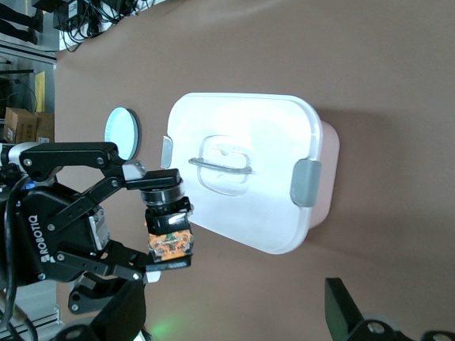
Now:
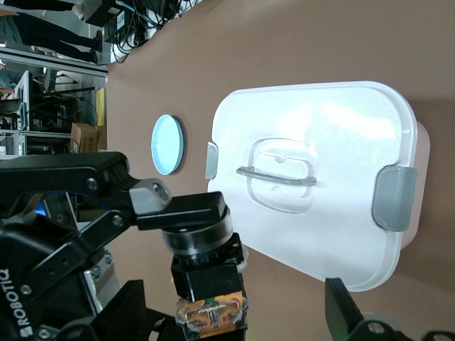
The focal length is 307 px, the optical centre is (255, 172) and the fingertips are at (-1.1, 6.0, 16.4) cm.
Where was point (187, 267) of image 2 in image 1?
[155, 214]
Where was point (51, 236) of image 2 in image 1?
[66, 194]
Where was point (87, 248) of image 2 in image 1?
[94, 200]
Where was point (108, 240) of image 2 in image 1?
[107, 196]
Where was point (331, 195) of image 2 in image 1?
[261, 181]
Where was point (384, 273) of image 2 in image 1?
[297, 239]
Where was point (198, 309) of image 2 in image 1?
[161, 241]
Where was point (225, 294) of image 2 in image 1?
[179, 231]
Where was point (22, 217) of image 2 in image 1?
[47, 182]
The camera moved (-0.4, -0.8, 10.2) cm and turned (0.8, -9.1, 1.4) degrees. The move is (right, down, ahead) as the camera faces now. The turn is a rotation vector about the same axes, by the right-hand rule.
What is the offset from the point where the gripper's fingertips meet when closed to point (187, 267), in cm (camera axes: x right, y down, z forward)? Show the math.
In image 1: (155, 214)
Lens distortion: small
With the camera's turn undone = (155, 214) rotated by (-0.8, 9.1, -1.4) degrees = (208, 218)
Parallax in y = 218 - 267 = -49 px
Pixels from centre = 218 - 172 = 46 px
Depth = (focal length × move down - pixels from centre × move ahead) / parallax = (307 × (-0.8) - 46 × 10.2) / (-49) = (-245.6 - 469.2) / (-49) = -714.8 / (-49) = 14.6 cm
Right of the camera = (x - centre x) × depth / focal length = (187 - 255) × 14.6 / 307 = -3.2 cm
Down from the camera = (y - centre y) × depth / focal length = (267 - 172) × 14.6 / 307 = 4.5 cm
From the fingertips = (right, down, depth) - fingertips = (-3.2, 4.5, 14.6) - (-1.1, 6.0, 16.4) = (-2.1, -1.5, -1.8) cm
Between the fingers? maybe
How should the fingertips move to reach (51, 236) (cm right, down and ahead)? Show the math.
In image 1: (66, 194)
Lens distortion: small
With the camera's turn undone = (66, 194) rotated by (-0.8, 9.1, -1.4) degrees = (128, 200)
Parallax in x = 128 - 51 = 77 px
Pixels from centre = 128 - 255 = -127 px
Depth = (focal length × move right - pixels from centre × move ahead) / parallax = (307 × (-0.4) - (-127) × 10.2) / 77 = (-122.8 - (-1295.4)) / 77 = 1172.6 / 77 = 15.2 cm
Right of the camera = (x - centre x) × depth / focal length = (51 - 255) × 15.2 / 307 = -10.1 cm
Down from the camera = (y - centre y) × depth / focal length = (236 - 172) × 15.2 / 307 = 3.2 cm
From the fingertips = (right, down, depth) - fingertips = (-10.1, 3.2, 15.2) - (-1.1, 6.0, 16.4) = (-9.0, -2.8, -1.2) cm
Between the fingers? no
